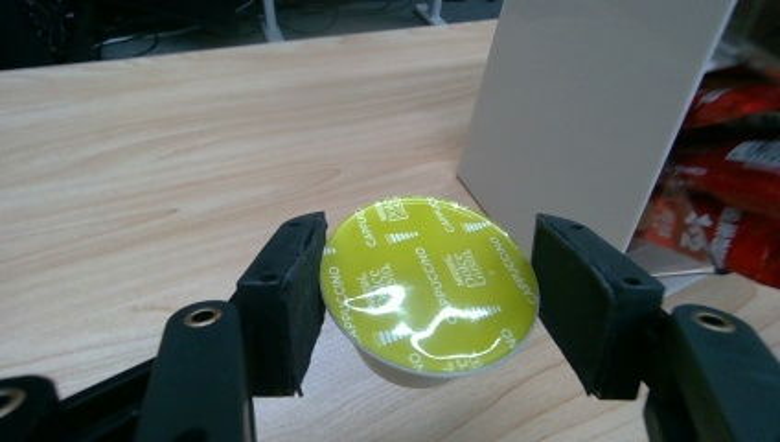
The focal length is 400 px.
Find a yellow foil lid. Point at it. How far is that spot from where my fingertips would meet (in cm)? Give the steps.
Where the fingertips would meet: pixel (424, 247), depth ≈ 11.4 cm
Yellow foil lid: pixel (429, 280), depth ≈ 8.9 cm
Ahead = object depth − fingertip depth = 8.9 − 11.4 = -2.5 cm
Right of the fingertips ≈ -0.1 cm
Down from the fingertips ≈ 0.6 cm
Distance = √(ahead² + right² + down²) = √((-2.5)² + (-0.1)² + 0.6²) = 2.6 cm
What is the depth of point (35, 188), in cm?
22.7
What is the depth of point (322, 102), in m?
0.305
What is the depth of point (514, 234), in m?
0.226
